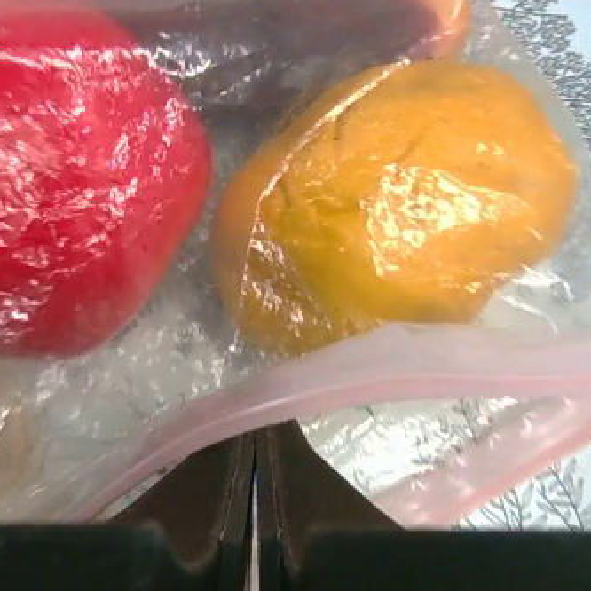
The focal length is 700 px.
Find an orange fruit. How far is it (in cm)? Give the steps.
Location: (417, 187)
Opposite edges: (212, 234), (573, 167)
Apparent size = √((573 − 212)² + (234 − 167)²) = 367 px
True size ≈ 9.0 cm
Depth = focal length × true size / apparent size = 700 × 9.0 / 367 = 17.2 cm
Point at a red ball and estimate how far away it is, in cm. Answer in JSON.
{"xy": [16, 181], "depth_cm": 13.9}
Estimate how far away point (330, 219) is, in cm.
15.7
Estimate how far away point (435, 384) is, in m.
0.190
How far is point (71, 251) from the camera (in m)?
0.144
